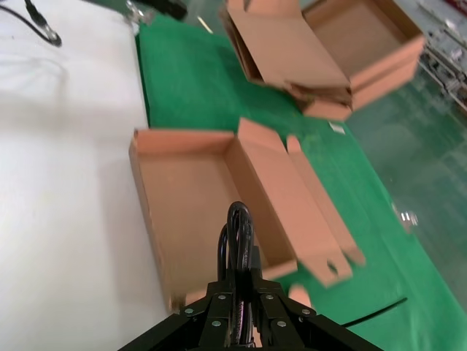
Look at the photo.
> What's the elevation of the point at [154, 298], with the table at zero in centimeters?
About 0.0 cm.
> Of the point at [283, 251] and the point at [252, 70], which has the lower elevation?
The point at [283, 251].
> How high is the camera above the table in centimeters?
About 36.8 cm.
